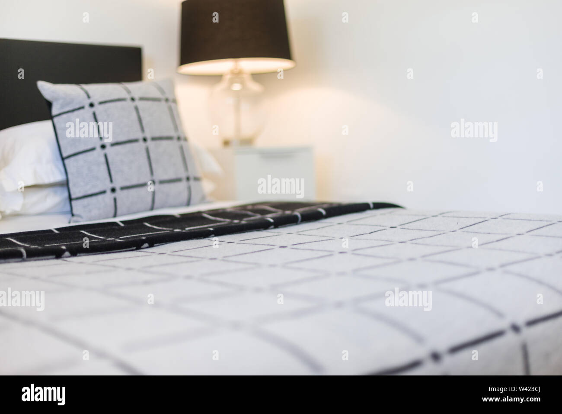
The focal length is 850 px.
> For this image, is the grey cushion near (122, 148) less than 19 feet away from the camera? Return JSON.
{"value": true}
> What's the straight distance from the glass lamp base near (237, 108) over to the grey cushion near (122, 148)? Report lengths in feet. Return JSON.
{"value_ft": 3.3}
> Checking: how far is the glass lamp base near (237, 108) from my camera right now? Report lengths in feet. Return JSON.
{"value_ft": 12.2}
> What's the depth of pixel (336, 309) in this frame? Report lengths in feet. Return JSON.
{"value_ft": 6.2}
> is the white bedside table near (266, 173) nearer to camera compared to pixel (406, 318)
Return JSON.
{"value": false}
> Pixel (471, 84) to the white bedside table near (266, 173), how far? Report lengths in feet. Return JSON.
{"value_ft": 3.0}
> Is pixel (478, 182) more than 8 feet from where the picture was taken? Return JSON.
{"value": true}
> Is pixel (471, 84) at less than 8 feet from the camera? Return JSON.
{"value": false}
